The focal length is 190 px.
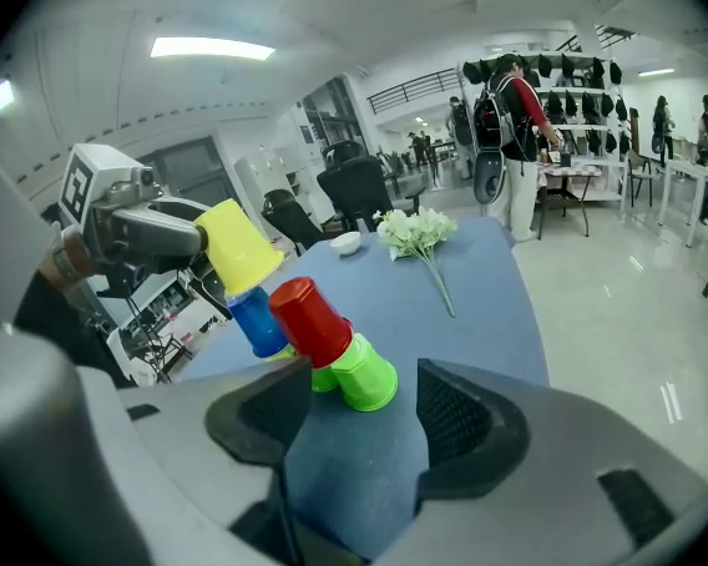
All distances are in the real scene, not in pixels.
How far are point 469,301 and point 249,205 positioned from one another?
355.7 cm

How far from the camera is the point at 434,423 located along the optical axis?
2.99 inches

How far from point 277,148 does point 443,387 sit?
380.6 cm

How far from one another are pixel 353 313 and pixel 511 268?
0.317 m

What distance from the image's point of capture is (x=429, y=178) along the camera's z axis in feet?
11.061

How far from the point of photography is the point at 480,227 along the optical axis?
1.432 feet

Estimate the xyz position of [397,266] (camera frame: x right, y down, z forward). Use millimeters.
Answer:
(103, -40, 442)

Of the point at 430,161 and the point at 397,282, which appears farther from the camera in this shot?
the point at 430,161

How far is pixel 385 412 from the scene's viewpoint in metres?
0.196

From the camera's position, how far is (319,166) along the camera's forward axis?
3875 millimetres

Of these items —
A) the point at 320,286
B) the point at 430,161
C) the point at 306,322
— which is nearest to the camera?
the point at 306,322

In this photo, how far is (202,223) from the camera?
0.448ft

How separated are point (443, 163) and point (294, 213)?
358.8 centimetres

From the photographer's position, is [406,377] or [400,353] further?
[400,353]

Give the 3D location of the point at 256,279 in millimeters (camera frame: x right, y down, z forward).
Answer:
(-82, -2, 149)

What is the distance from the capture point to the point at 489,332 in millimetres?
218

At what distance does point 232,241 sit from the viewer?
143mm

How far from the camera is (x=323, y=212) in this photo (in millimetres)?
3637

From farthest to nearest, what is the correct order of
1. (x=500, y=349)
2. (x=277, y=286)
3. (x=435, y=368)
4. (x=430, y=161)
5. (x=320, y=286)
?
(x=430, y=161), (x=277, y=286), (x=320, y=286), (x=500, y=349), (x=435, y=368)

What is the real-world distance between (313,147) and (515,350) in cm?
494.5

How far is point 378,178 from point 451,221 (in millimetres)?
727

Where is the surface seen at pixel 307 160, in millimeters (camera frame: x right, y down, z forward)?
(-1063, -2684, 3610)

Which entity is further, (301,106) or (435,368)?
(301,106)
